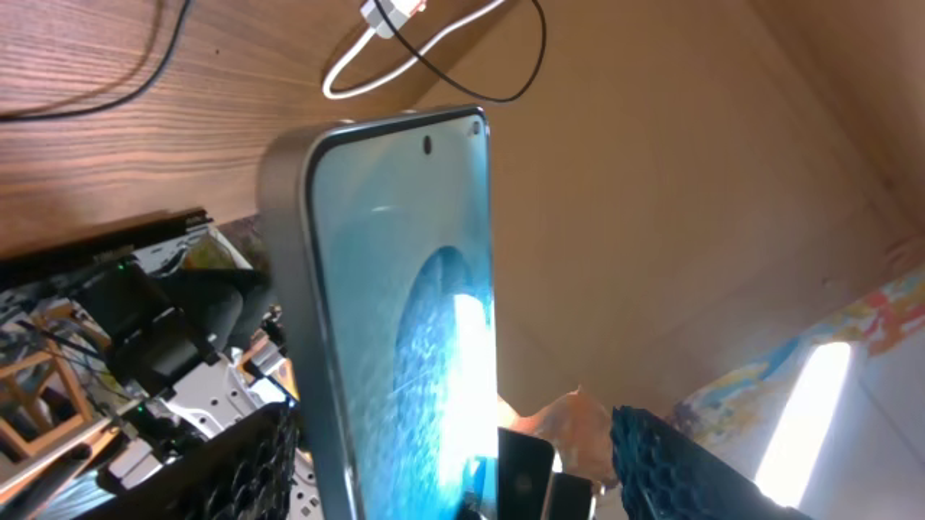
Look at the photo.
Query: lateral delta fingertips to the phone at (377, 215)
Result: Left by 1.2 centimeters.
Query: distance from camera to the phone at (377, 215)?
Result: 7.3 centimeters.
